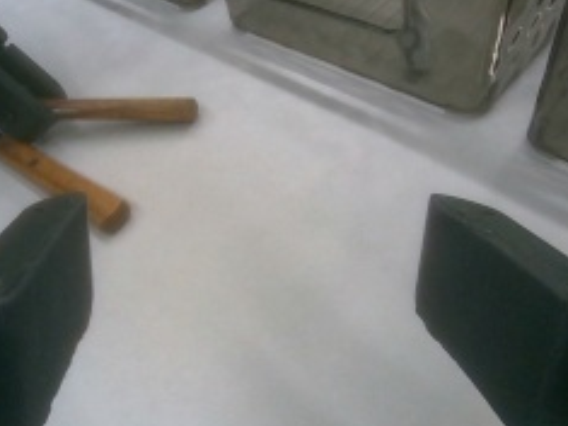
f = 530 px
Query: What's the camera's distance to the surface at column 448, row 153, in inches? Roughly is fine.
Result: The camera is 9 in from the surface at column 448, row 153.
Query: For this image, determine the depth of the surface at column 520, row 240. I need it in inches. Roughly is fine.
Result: 3 in or so.
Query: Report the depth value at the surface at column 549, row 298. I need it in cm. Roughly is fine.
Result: Roughly 7 cm.
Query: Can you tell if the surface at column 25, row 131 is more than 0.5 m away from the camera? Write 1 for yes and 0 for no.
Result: 0
